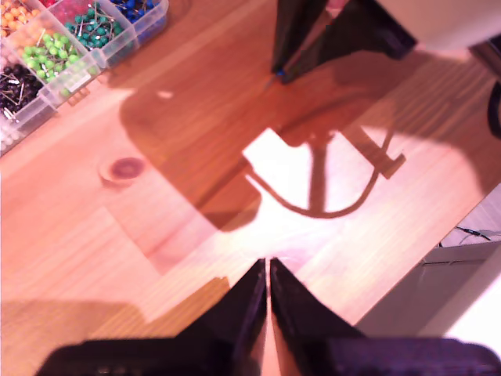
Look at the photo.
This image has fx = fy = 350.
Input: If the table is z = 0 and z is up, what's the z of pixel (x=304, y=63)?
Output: 27 millimetres
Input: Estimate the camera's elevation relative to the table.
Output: 188 millimetres
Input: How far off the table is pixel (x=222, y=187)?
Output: 0 millimetres
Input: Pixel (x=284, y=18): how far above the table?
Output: 40 millimetres
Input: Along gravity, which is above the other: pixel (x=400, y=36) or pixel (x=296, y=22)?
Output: pixel (x=400, y=36)
